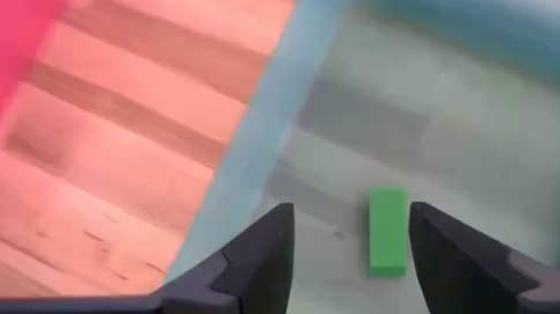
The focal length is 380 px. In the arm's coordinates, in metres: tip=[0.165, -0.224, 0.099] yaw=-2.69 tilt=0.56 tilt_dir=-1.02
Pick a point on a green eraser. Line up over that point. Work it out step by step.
Green eraser: pixel (385, 229)
Going straight down, the gripper lands at: (352, 225)
Error right in the picture ≈ 0.019 m
Error up in the picture ≈ -0.002 m
Picture right, in the arm's axes = (cos(yaw), sin(yaw)) = (cos(-2.69), sin(-2.69)) = (-0.900, -0.436)
Picture up, in the arm's axes = (-sin(yaw), cos(yaw)) = (0.436, -0.900)
Move = error right × picture right + error up × picture up = 0.019 × (-0.900, -0.436) + (-0.002) × (0.436, -0.900) = (-0.018, -0.006) m
Target = tip + move = (0.165, -0.224) + (-0.018, -0.006) = (0.147, -0.230) m
Length of the move = √((-0.018)² + (-0.006)²) = 0.019 m
Lined up before moving (within 0.02 m)? 0.019 < 0.02, so yes
